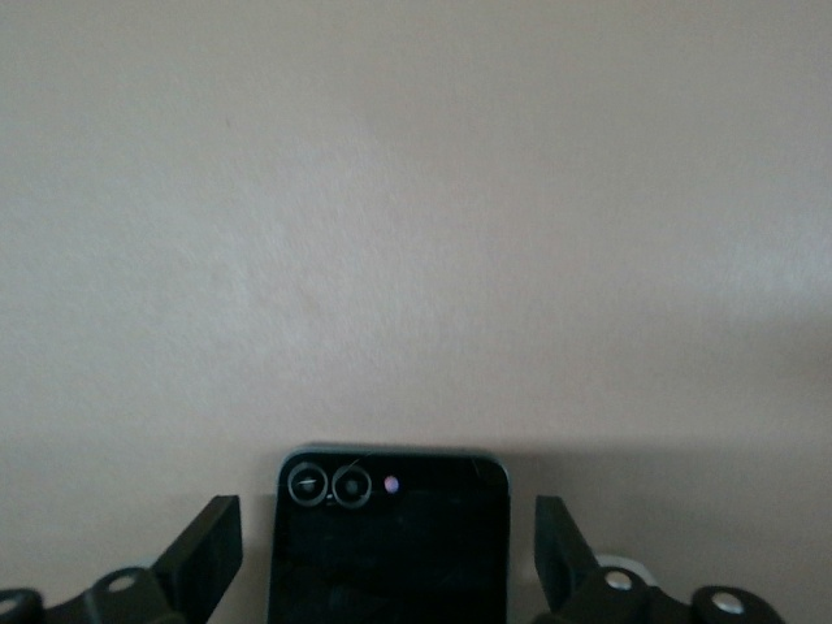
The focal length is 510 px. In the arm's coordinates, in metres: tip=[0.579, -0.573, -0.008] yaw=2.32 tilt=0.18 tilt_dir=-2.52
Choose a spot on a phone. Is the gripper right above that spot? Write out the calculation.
Phone: at (391, 536)
Where the gripper would land: (388, 508)
Gap right in the picture ~ 0.002 m
Gap up in the picture ~ -0.007 m
Picture right, in the arm's axes = (cos(yaw), sin(yaw)) = (cos(2.32), sin(2.32)) = (-0.681, 0.732)
Picture up, in the arm's axes = (-sin(yaw), cos(yaw)) = (-0.732, -0.681)
Move = gap right * picture right + gap up * picture up = 0.002 * (-0.681, 0.732) + (-0.007) * (-0.732, -0.681) = (0.004, 0.006) m
Target = tip + move = (0.579, -0.573) + (0.004, 0.006) = (0.583, -0.567) m
Length of the move = sqrt(0.004**2 + 0.006**2) = 0.007 m
Lined up (within 0.02 m)? 0.007 < 0.02, so yes
